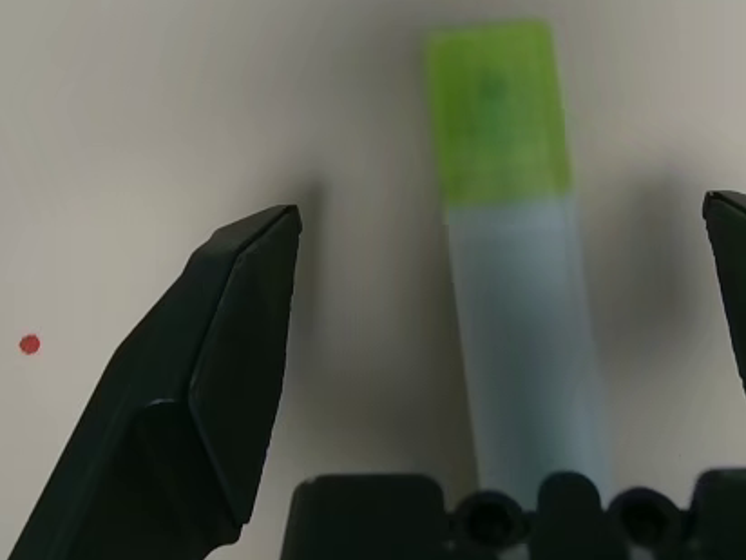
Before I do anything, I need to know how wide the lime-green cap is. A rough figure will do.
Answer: 26 millimetres
